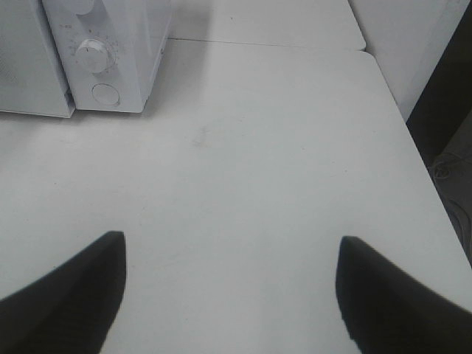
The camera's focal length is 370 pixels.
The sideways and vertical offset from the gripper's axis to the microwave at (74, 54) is 7.5 inches to the left and 1.3 inches up.
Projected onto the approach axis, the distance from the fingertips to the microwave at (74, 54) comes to 14.9 inches.
